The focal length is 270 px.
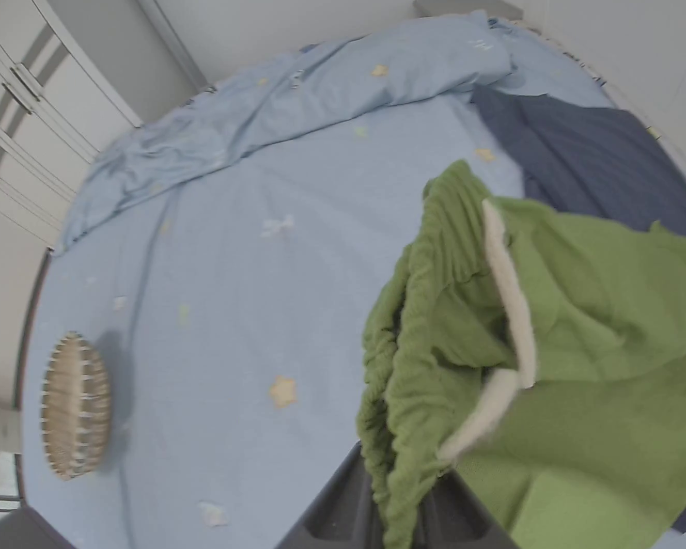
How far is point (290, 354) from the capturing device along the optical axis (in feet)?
1.026

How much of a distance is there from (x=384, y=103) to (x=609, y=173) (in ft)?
1.354

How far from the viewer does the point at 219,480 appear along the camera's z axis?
270mm

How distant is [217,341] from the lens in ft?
1.167

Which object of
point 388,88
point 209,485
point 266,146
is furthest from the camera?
point 266,146

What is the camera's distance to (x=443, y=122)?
0.411 meters

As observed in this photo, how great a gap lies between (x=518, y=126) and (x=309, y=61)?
47.1 cm

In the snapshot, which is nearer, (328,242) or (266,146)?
(328,242)

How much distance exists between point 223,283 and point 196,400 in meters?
0.172

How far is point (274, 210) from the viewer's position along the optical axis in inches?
16.86

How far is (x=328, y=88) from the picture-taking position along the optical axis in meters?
0.483

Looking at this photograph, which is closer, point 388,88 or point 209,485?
point 209,485

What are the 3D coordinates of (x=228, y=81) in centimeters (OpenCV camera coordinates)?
(-33.1, -53.4, 64.3)

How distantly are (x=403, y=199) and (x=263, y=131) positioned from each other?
344 mm

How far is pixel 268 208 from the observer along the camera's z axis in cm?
43.5

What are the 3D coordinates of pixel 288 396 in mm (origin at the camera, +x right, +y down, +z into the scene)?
(-66, 139, 291)

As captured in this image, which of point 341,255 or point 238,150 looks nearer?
point 341,255

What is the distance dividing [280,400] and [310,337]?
8.2cm

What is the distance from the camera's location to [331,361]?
0.961ft

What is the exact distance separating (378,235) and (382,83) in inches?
13.01

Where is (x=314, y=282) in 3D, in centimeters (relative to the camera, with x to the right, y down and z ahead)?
(-3.7, 1.0, 34.5)

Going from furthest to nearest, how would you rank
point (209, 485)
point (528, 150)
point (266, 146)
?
point (266, 146)
point (528, 150)
point (209, 485)

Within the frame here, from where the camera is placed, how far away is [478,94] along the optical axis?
1.230ft
